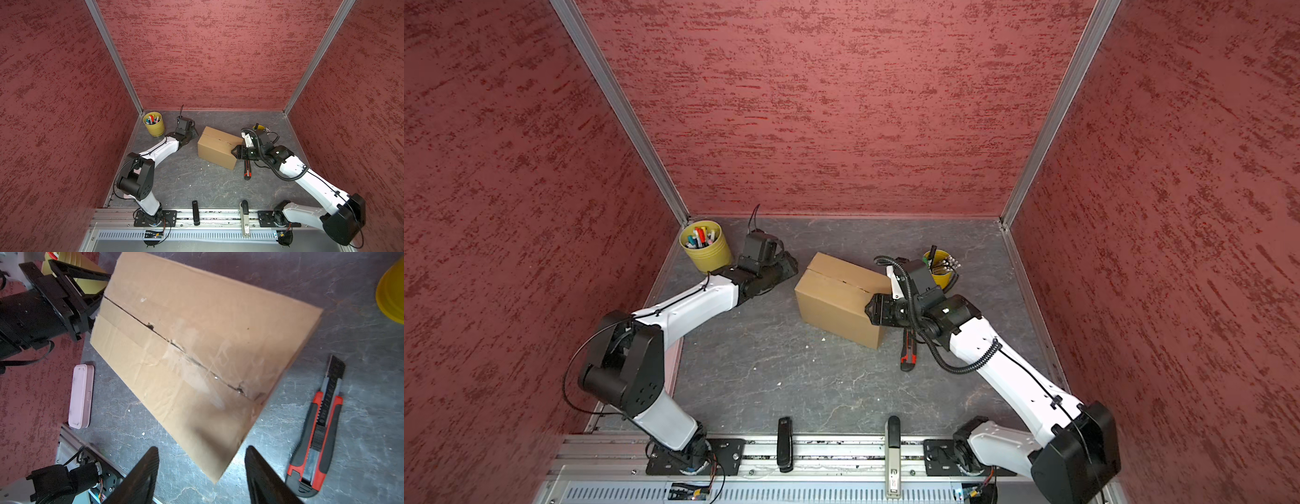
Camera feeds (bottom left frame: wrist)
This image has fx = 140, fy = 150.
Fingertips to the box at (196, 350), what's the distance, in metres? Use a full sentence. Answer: The Euclidean distance from the gripper fingertips to the box at (196, 350) is 0.072 m.
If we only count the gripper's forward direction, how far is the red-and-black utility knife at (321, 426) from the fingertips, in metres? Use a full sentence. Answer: In the gripper's forward direction, the gap from the tips to the red-and-black utility knife at (321, 426) measures 0.081 m.
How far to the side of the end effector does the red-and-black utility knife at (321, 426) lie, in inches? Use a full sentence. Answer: Centering the tool tip on the red-and-black utility knife at (321, 426) calls for a sideways translation of 6.7 in to the right.
